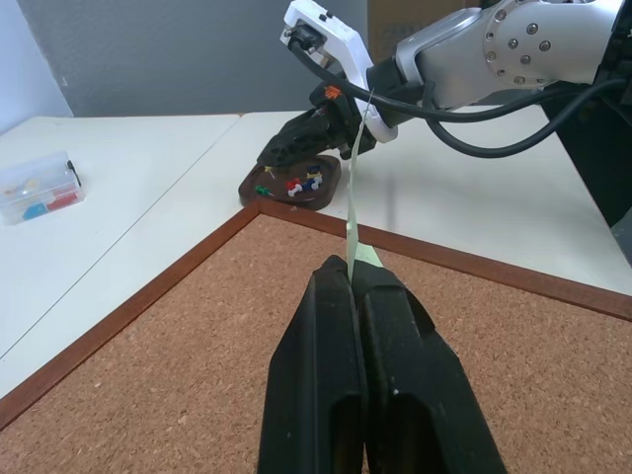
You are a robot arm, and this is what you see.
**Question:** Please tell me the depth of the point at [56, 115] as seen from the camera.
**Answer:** 0.765 m

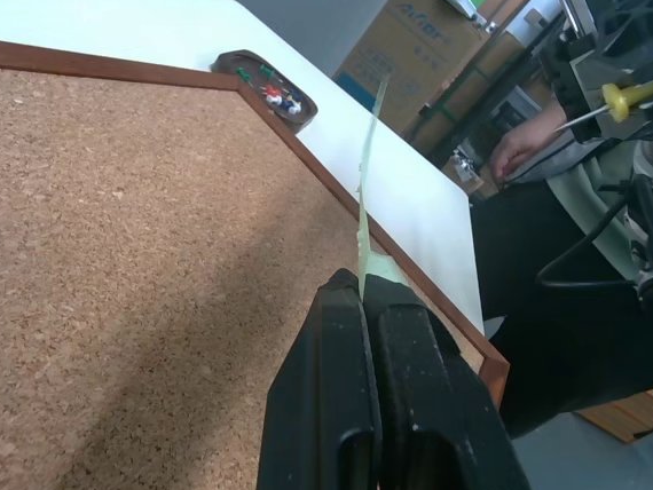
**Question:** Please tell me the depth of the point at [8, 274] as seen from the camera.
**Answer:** 0.138 m

